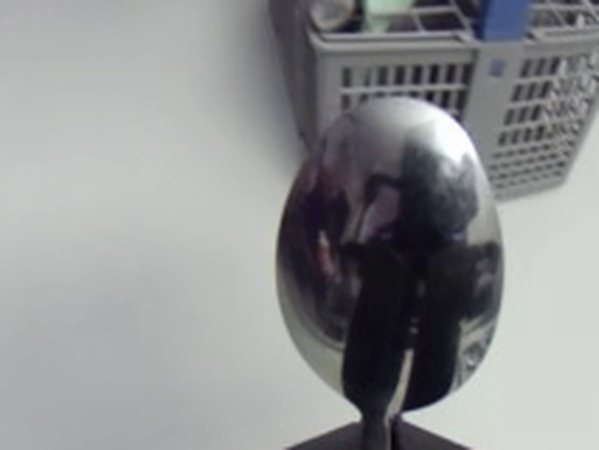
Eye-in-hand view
Is point (x=566, y=147) more in the foreground than point (x=437, y=82)?
No.
At what distance from the camera does point (x=122, y=153) appear (centimeters)?
37.0 cm.
Does the gap between the lens and point (x=445, y=409) exceed 35 cm?
No.
what is distance between point (x=122, y=153) and point (x=445, y=409)
(Unit: centimeters)
23.3 cm.
Report the point-to-point distance between point (x=555, y=386) and point (x=111, y=386). (Unit: centimeters)
20.8 cm.
